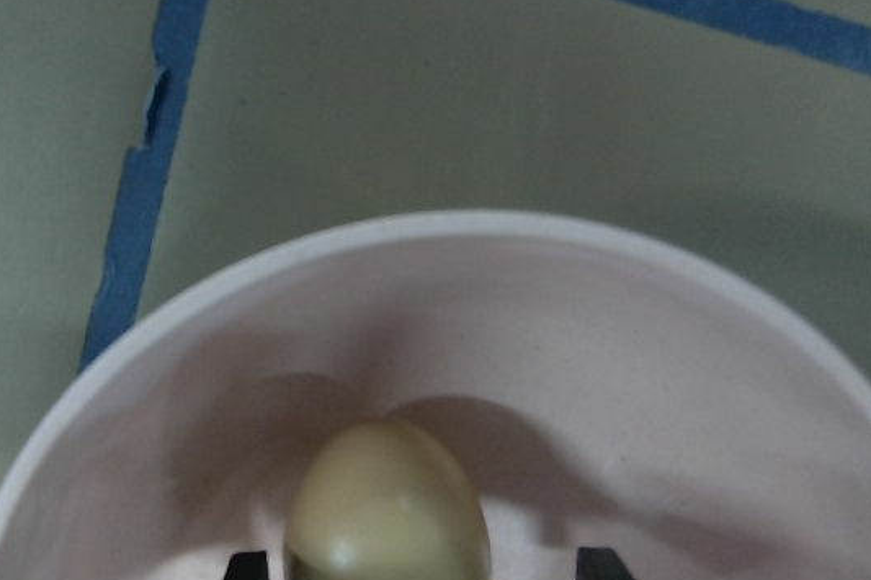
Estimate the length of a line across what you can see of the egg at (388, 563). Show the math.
True size ≈ 3.9 cm
Edges: (285, 563), (489, 563)
Apparent size = 489 - 285 = 204 px
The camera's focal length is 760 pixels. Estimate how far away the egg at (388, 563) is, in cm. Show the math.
Depth = focal length × true size / apparent size = 760 × 3.9 / 204 = 14.5 cm
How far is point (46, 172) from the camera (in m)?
0.17
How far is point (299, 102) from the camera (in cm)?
16.5
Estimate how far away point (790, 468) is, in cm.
12.8
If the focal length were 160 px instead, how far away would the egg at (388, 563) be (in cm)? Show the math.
Depth = focal length × true size / apparent size = 160 × 3.9 / 204 = 3.1 cm
